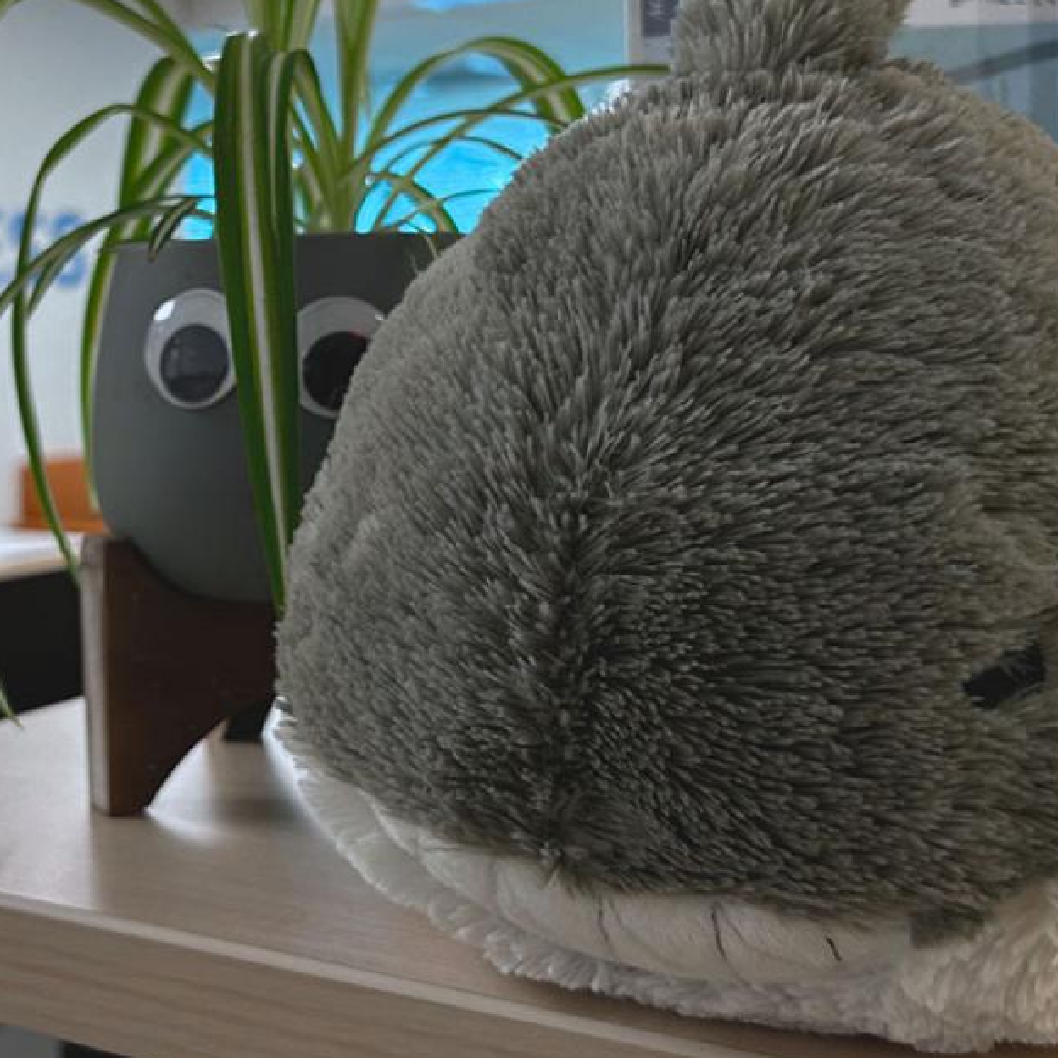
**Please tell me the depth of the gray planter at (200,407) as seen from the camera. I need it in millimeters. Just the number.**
1166

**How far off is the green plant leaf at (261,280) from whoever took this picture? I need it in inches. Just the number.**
41.8

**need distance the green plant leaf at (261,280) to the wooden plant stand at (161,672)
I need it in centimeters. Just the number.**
20.5

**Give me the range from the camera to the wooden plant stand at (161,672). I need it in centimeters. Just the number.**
117.8

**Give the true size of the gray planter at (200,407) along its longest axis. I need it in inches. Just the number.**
6.3

